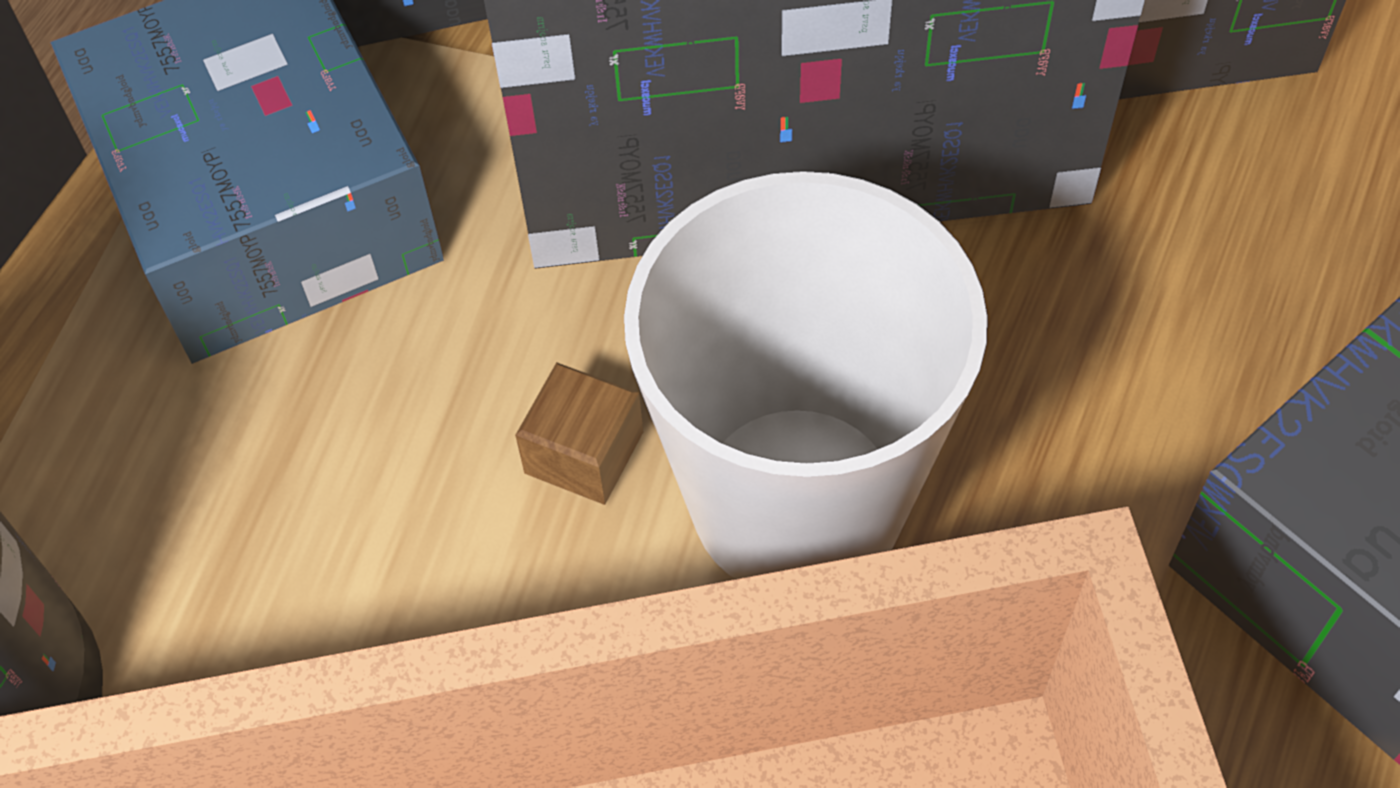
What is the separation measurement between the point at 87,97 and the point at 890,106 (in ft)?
0.702

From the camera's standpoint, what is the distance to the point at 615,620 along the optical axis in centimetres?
37.8

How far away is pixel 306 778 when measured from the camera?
0.397m

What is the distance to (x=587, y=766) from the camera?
424 millimetres

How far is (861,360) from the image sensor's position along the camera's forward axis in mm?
457

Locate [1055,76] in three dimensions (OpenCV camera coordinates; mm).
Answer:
(91, -81, 466)

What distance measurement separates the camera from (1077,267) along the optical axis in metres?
0.509

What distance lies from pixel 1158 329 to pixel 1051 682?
11.7cm

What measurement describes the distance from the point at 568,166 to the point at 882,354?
9.6cm

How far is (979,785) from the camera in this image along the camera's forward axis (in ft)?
1.415

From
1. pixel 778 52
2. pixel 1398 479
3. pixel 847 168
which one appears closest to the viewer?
pixel 1398 479

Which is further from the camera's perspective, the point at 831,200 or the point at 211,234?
the point at 211,234

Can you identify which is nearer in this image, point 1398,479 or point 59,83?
point 1398,479

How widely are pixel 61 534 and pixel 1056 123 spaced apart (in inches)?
11.08

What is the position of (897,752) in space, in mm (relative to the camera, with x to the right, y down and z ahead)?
(47, 86, 436)

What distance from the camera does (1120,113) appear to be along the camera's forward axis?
0.536 metres

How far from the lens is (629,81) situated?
0.447 meters
